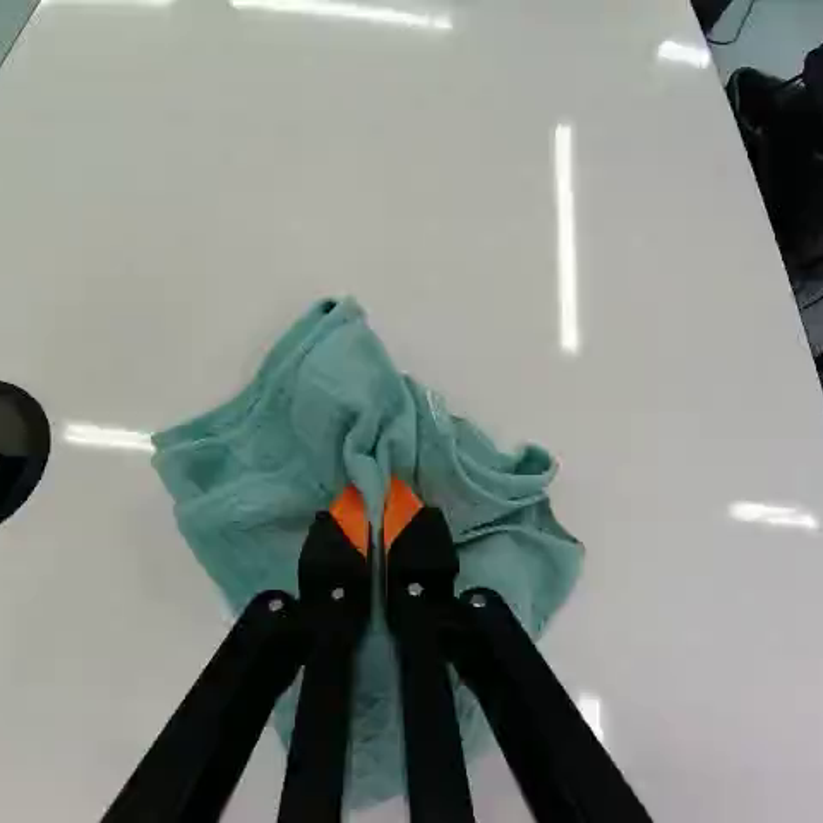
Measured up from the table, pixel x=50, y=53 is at 0.000 meters.
